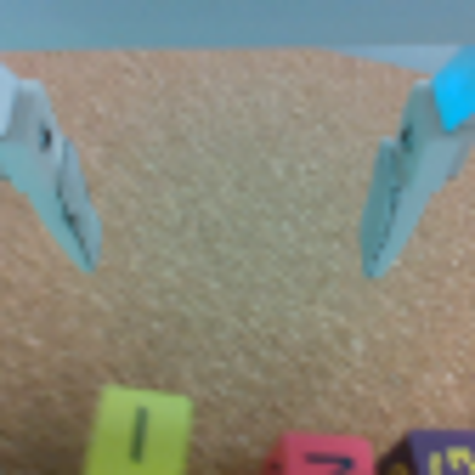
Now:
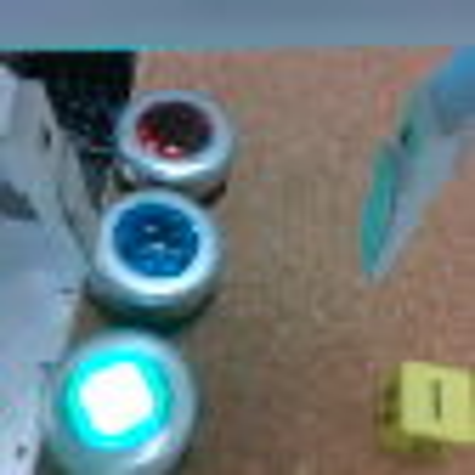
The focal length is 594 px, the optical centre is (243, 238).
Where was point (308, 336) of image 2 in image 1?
[13, 363]
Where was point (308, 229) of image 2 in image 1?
[44, 238]
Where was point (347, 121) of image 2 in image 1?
[119, 127]
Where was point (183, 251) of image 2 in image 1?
out of view
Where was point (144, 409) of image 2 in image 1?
out of view
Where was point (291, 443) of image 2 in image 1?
out of view
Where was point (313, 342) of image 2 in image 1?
[20, 370]
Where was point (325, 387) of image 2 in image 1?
[21, 427]
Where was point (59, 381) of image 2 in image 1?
out of view
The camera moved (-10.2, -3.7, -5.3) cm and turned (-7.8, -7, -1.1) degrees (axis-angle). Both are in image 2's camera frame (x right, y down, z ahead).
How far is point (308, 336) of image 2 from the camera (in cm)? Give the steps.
Match in image 1: (13, 363)
Lens distortion: small
Corrected for the turn = (13, 363) rotated by (7.8, 7, 1.1) degrees = (95, 274)
Parallax in x = 95 - 308 = -213 px
Pixels from centre = 95 - 243 = -148 px
Depth = (focal length * move right - pixels from centre * move ahead) / parallax = (594 * (-10.2) - (-148) * (-5.3)) / (-213) = (-6058.8 - 784.4) / (-213) = -6843.2 / (-213) = 32.1 cm
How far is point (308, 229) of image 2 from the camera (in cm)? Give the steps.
Match in image 1: (44, 238)
Lens distortion: small
Corrected for the turn = (44, 238) rotated by (7.8, 7, 1.1) degrees = (121, 155)
Parallax in x = 121 - 308 = -187 px
Pixels from centre = 121 - 243 = -122 px
Depth = (focal length * move right - pixels from centre * move ahead) / parallax = (594 * (-10.2) - (-122) * (-5.3)) / (-187) = (-6058.8 - 646.6) / (-187) = -6705.4 / (-187) = 35.9 cm
